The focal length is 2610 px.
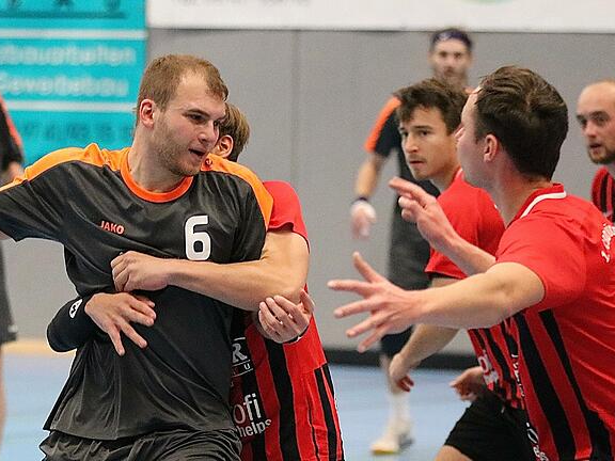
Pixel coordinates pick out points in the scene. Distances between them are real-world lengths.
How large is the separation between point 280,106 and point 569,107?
251 cm

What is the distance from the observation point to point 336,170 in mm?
19973

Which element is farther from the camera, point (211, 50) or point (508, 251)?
point (211, 50)

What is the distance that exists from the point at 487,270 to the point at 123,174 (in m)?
1.36

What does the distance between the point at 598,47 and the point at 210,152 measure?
452 inches

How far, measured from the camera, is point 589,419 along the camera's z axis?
726 cm

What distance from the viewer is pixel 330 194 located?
2002 centimetres

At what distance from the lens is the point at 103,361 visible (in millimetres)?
7395

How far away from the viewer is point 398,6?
19479 millimetres

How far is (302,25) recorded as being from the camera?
65.1ft

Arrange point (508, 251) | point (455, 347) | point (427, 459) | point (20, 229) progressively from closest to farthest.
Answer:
1. point (508, 251)
2. point (20, 229)
3. point (427, 459)
4. point (455, 347)

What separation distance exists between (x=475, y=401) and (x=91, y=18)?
11715 millimetres

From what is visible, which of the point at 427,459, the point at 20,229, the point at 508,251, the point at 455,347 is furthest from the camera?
the point at 455,347

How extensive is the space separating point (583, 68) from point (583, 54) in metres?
0.10

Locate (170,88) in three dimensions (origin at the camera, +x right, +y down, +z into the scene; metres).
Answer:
(-0.39, -0.40, 7.33)

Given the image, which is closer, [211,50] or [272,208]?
[272,208]

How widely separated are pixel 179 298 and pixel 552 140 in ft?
3.67

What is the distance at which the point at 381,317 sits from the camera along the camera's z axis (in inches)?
223

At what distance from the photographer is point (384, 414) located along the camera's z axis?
16.5 metres

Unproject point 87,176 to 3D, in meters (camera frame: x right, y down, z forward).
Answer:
(-0.63, -0.15, 7.49)

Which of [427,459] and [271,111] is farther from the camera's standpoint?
[271,111]

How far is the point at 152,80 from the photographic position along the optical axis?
24.4ft

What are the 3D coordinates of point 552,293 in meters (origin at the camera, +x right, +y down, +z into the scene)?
(0.59, 0.15, 6.28)
